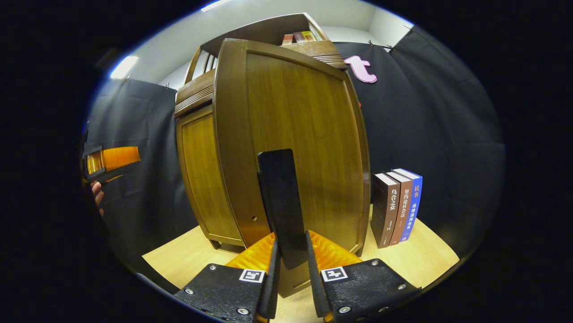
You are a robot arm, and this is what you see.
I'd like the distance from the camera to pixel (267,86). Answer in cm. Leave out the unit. 14.5
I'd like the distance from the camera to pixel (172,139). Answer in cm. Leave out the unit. 82.9
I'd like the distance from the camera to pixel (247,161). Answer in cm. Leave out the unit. 13.3
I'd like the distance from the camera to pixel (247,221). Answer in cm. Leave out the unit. 13.1
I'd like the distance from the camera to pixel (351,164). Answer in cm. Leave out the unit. 24.1
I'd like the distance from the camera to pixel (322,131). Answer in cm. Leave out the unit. 19.9
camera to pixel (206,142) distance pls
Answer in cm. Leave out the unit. 33.5
